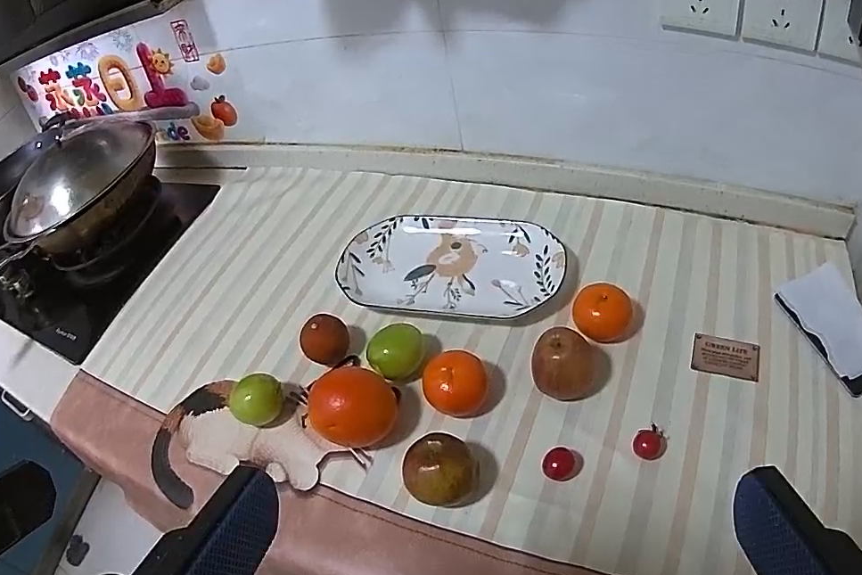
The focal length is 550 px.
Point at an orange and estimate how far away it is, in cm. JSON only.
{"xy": [456, 381], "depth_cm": 51.3}
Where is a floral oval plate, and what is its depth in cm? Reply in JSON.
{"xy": [481, 268], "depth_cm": 66.2}
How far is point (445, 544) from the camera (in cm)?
45.2
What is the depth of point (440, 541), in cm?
45.5
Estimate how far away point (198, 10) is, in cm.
67.2
